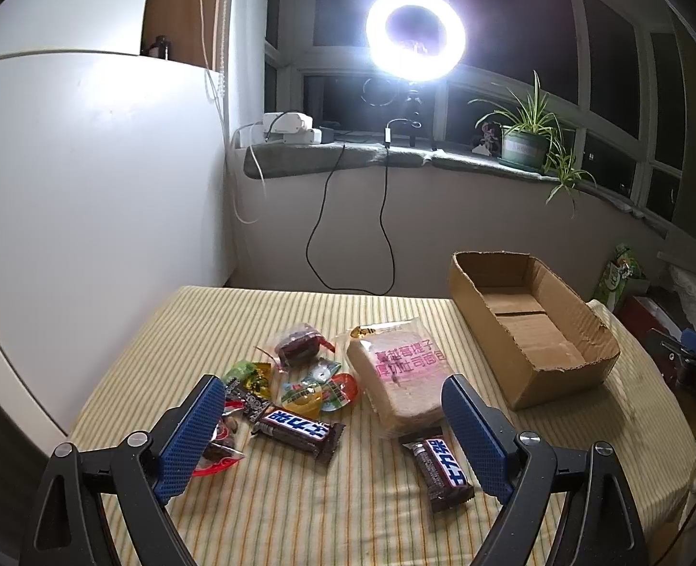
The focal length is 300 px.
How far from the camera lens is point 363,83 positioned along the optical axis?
47.30 inches

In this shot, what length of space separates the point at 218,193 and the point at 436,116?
1.130m

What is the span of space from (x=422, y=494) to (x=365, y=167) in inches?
24.75

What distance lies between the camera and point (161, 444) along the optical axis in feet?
0.197

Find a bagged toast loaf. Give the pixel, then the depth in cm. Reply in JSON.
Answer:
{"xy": [399, 380], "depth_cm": 25.4}

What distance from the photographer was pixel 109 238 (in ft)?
0.966

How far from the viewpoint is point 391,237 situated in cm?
72.3

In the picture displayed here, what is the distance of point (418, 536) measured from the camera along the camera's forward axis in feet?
0.508

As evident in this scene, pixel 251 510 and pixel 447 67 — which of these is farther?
pixel 447 67

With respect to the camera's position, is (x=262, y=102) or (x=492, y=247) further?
(x=262, y=102)

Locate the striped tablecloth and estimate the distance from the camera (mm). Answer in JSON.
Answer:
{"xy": [290, 505], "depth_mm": 177}

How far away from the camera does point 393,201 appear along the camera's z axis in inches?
26.71

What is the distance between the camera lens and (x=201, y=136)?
501 mm

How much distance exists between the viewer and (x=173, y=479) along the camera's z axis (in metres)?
0.057

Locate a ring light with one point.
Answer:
(415, 35)

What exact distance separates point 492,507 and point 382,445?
119 millimetres

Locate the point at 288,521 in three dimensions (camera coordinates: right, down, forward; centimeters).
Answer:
(-4.2, 17.8, 16.4)

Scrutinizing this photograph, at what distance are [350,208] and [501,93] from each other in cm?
118.0

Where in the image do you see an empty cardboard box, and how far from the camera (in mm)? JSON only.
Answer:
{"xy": [531, 327], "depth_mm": 378}

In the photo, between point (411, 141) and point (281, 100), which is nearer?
point (411, 141)

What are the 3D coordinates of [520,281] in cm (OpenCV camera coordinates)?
(31.4, -0.6, 47.2)

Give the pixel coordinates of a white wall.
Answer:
(75, 193)
